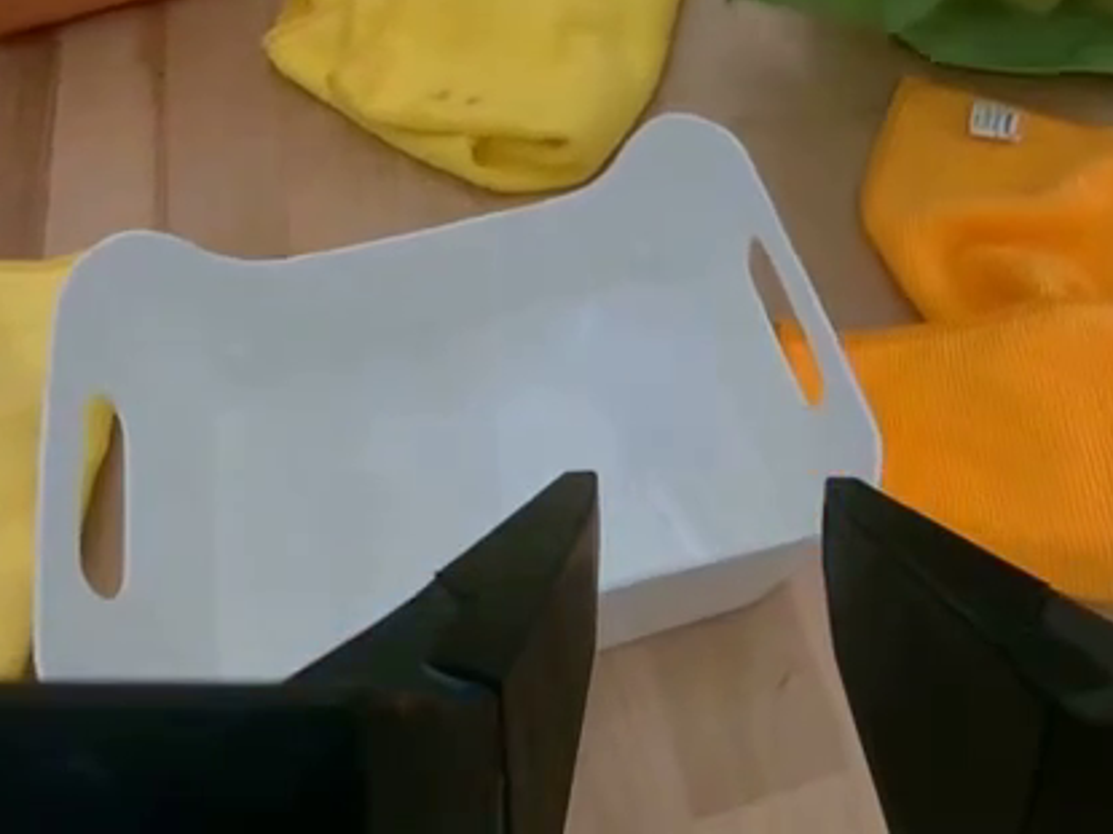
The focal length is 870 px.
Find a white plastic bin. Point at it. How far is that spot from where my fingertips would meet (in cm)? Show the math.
Where the fingertips would meet: at (719, 502), depth ~ 10.9 cm
White plastic bin: at (443, 406), depth ~ 28.9 cm
Ahead = object depth - fingertip depth = 28.9 - 10.9 = 18.0 cm
Right of the fingertips ~ -7.4 cm
Down from the fingertips ~ -0.1 cm
Straight-line distance = sqrt(ahead**2 + right**2 + down**2) = sqrt(18.0**2 + (-7.4)**2 + (-0.1)**2) = 19.5 cm
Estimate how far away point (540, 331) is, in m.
0.297
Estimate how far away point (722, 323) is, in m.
0.277
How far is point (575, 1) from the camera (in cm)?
36.7
